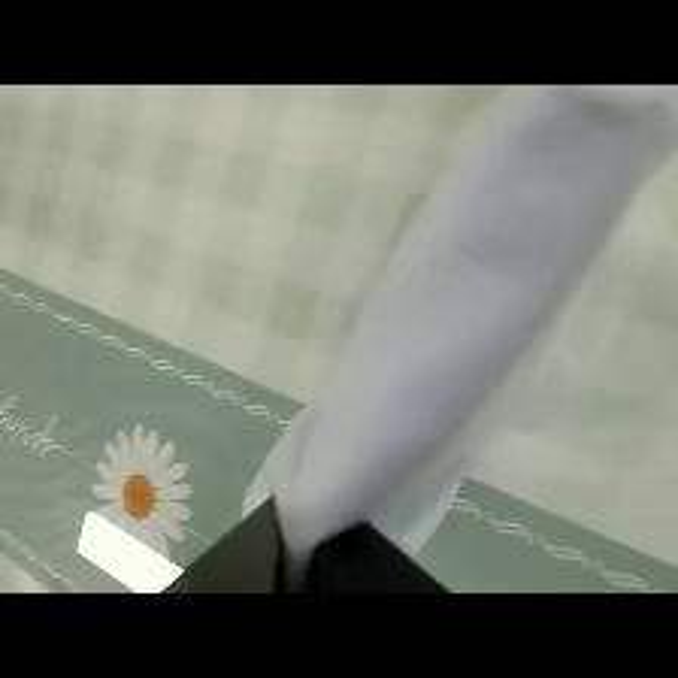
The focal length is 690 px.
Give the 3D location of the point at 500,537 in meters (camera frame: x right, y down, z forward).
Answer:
(0.124, 0.097, 0.418)

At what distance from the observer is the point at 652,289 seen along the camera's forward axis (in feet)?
1.203

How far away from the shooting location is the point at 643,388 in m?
0.370

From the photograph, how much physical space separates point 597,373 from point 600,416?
0.023 meters

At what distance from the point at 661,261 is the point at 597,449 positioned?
105mm

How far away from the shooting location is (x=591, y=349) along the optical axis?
0.384 meters

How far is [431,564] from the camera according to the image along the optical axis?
0.443 metres

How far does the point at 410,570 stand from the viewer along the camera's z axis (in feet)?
0.462

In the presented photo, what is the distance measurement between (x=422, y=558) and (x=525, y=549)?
0.066 metres

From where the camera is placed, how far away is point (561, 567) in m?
0.402

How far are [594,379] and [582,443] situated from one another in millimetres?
36

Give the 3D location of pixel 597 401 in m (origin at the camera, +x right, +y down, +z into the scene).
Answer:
(0.167, 0.013, 0.383)

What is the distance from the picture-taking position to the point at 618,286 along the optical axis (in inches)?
14.82

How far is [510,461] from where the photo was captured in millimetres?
413

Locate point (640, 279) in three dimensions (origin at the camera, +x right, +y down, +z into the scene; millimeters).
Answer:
(184, -52, 370)

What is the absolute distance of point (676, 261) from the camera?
36.0cm

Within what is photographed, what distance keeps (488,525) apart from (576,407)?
0.089 m
